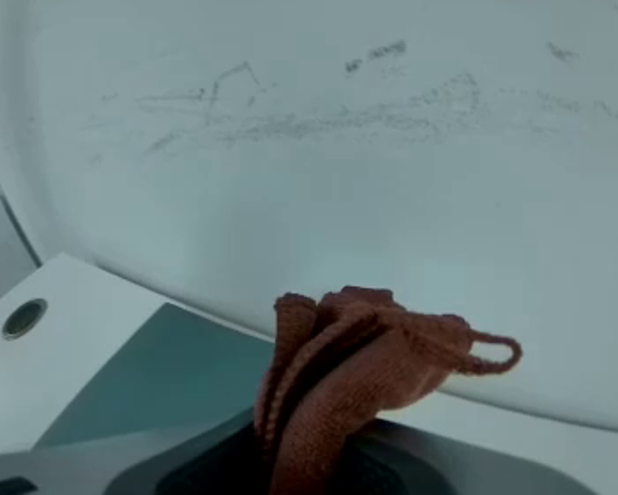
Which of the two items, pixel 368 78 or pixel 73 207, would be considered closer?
pixel 368 78

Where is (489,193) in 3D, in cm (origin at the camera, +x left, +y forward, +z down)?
(-7.6, 10.2, -2.4)

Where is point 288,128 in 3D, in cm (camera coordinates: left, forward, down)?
(1.0, 12.9, -6.0)

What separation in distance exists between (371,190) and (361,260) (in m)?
0.039

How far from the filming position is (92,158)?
0.217m

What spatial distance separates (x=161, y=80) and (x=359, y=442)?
211 millimetres

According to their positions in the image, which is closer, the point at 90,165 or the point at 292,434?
the point at 292,434

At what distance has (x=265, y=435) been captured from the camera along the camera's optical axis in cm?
7.3

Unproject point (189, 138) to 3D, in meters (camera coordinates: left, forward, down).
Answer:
(0.075, 0.157, -0.071)

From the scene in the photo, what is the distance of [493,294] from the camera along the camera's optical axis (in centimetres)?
11.9

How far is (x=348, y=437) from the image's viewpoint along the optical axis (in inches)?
2.66

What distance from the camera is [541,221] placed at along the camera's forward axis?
9.6 centimetres

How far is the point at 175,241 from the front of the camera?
0.212 m

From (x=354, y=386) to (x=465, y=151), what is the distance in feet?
0.326

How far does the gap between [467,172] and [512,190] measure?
0.82 inches

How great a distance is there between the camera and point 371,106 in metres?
0.109

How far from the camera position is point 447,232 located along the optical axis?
0.386ft

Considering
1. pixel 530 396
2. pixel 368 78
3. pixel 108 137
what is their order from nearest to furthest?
1. pixel 368 78
2. pixel 530 396
3. pixel 108 137

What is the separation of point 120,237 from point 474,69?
0.321 m

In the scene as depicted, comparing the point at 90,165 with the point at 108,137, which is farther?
the point at 90,165

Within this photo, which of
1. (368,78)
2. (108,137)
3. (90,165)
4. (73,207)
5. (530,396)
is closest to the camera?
(368,78)

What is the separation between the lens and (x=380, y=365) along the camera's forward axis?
0.076 meters

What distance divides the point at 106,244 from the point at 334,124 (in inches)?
12.25
